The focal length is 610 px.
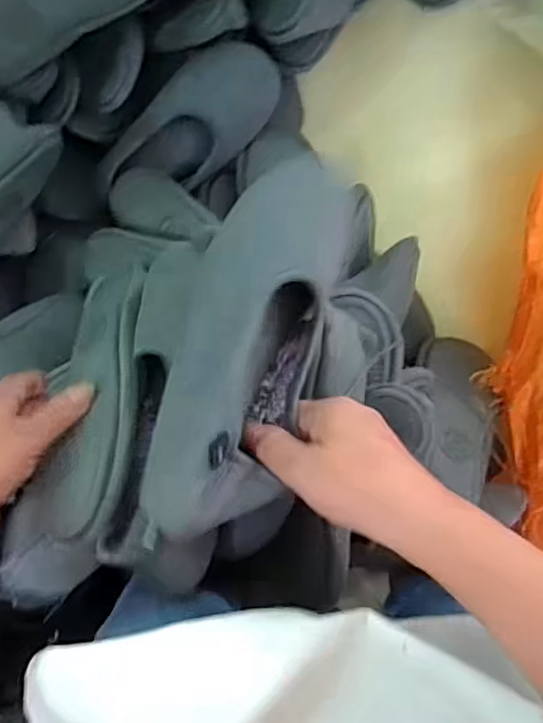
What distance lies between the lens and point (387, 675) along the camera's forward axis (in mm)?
324

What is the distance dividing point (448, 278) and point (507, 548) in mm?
518

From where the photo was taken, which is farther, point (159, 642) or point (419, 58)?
point (419, 58)

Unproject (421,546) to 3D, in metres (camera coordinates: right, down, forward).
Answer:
(0.075, 0.095, 0.318)

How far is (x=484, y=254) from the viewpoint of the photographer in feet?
2.487

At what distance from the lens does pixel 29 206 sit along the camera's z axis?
595 millimetres

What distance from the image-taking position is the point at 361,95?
0.796 meters

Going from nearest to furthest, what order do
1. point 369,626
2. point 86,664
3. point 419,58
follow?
point 86,664 < point 369,626 < point 419,58

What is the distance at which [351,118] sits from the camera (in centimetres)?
80.2

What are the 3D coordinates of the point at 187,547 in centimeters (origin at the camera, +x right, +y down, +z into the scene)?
(-5.6, 12.2, 38.8)

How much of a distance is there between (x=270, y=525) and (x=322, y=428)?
0.105m

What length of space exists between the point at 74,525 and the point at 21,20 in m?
0.441

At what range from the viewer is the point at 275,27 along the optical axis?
623 millimetres

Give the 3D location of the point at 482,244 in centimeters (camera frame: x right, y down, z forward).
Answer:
(24.3, -13.6, 76.0)

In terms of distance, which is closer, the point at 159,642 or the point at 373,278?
the point at 159,642

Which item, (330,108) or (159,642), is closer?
(159,642)

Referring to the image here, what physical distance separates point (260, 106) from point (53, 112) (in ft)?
0.716

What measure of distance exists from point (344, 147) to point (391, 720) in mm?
670

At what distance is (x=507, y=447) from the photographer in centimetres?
63.6

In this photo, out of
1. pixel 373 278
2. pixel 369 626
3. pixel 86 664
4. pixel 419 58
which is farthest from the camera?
pixel 419 58

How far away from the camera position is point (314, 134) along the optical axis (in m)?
0.812

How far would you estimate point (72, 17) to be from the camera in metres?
0.545

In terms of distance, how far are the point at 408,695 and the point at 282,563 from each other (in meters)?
0.172
